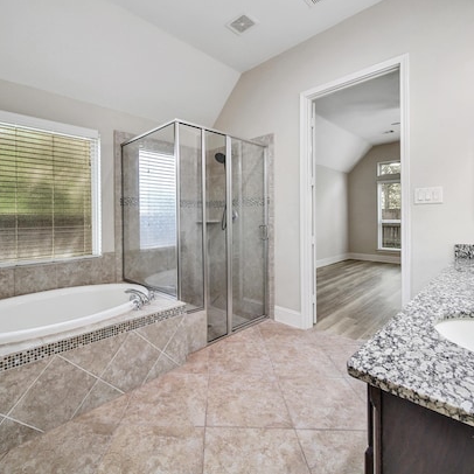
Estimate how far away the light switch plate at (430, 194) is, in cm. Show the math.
Edge pixels: (413, 195), (443, 194)
Physical span ≈ 20.2 cm
Span in pixels = √((443 − 413)² + (195 − 194)²) = 30 px
Focal length ≈ 270 px
Depth = focal length × physical span / span in pixels = 270 × 20.2 / 30 = 181.8 cm
